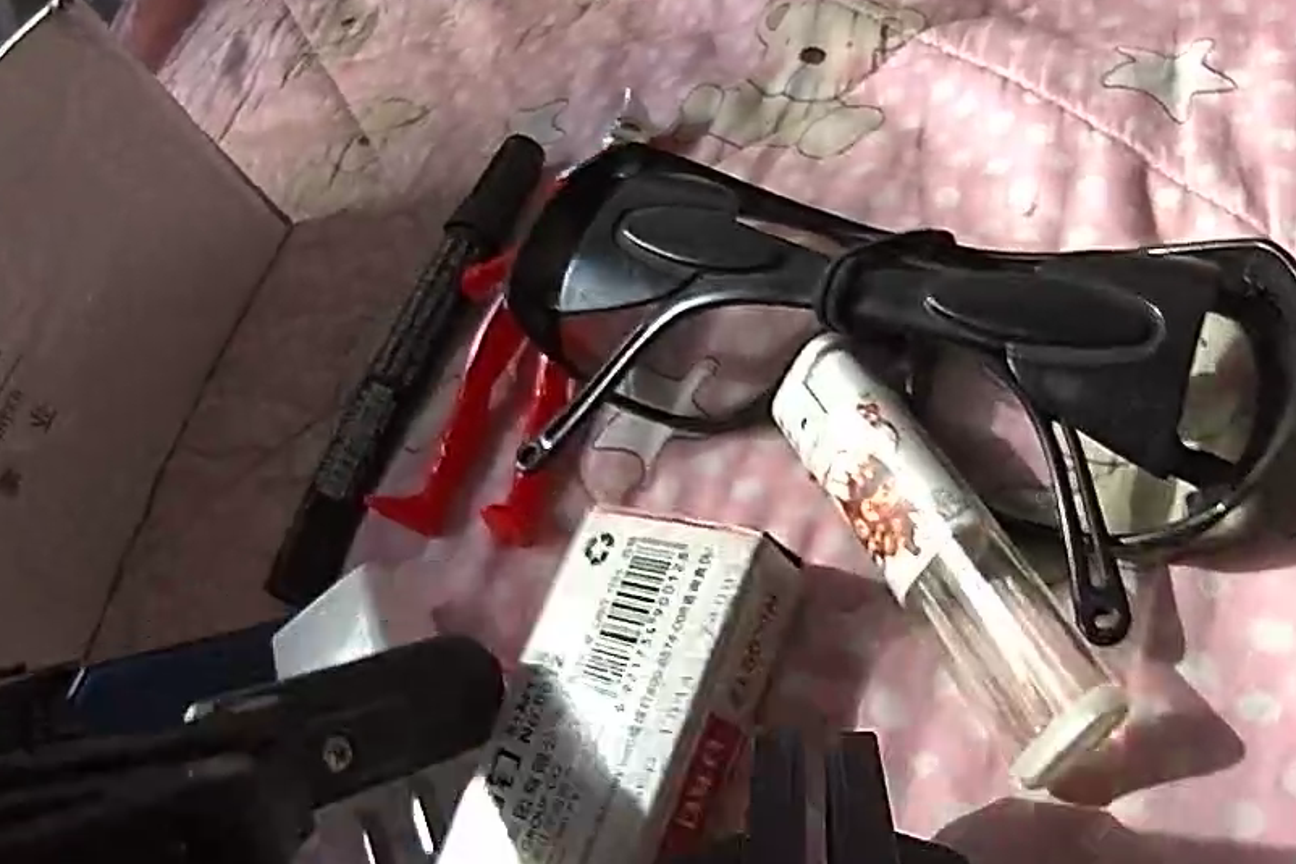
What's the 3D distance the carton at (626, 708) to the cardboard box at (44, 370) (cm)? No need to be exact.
About 21 cm, straight-line.
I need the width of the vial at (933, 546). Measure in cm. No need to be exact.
Around 2 cm across.
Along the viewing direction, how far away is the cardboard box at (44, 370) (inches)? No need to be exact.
About 9 in.
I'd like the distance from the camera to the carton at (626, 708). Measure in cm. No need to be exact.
Close to 14 cm.
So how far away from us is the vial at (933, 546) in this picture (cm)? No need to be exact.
Roughly 14 cm from the viewpoint.
